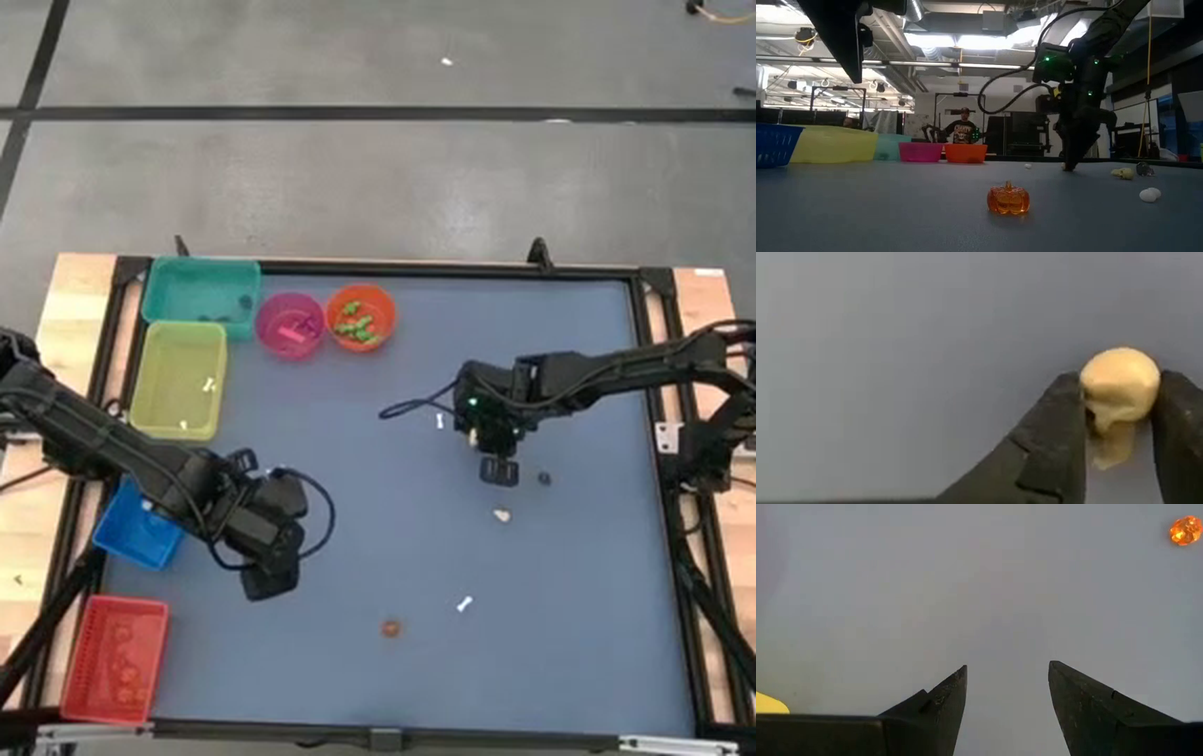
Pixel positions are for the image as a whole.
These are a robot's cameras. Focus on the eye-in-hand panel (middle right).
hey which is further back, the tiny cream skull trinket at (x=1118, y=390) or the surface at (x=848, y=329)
the surface at (x=848, y=329)
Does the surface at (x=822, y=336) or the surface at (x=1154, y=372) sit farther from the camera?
the surface at (x=822, y=336)
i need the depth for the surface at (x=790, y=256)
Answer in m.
0.113m
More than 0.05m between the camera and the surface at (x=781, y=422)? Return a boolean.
true
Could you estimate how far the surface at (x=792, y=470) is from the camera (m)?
0.124m
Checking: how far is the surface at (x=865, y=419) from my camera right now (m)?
0.117m
